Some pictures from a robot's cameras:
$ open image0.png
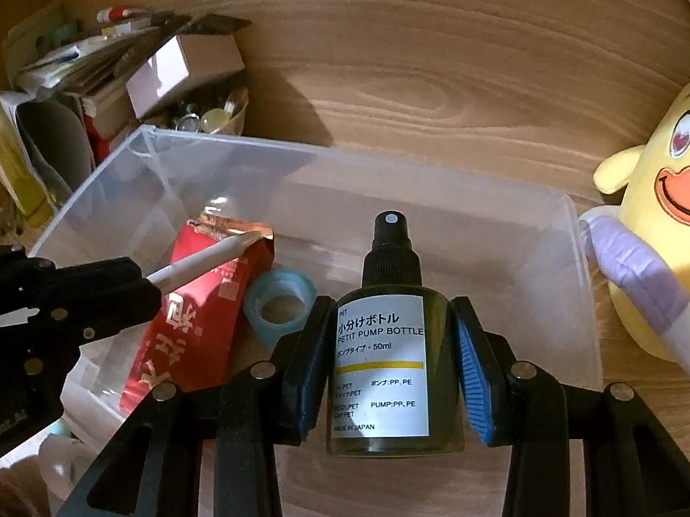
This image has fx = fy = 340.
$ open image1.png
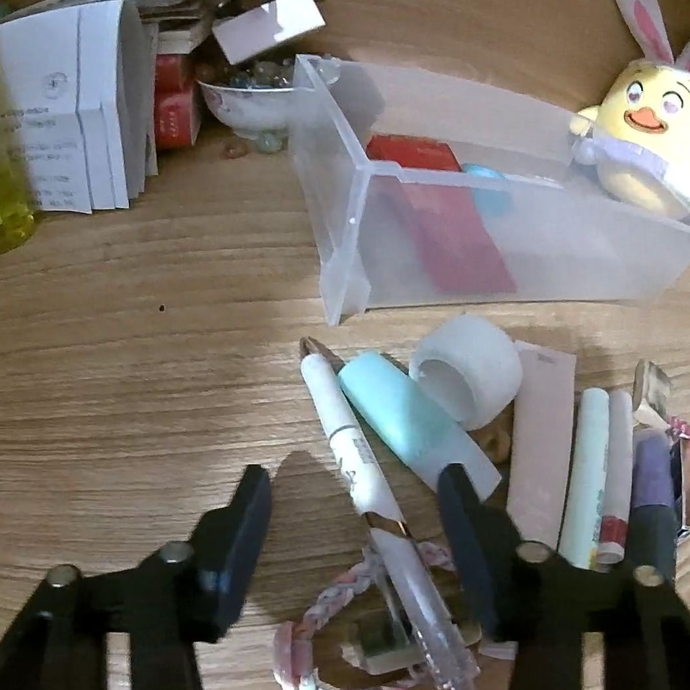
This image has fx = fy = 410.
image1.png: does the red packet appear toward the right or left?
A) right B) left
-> A
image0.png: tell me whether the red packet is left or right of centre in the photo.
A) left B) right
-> A
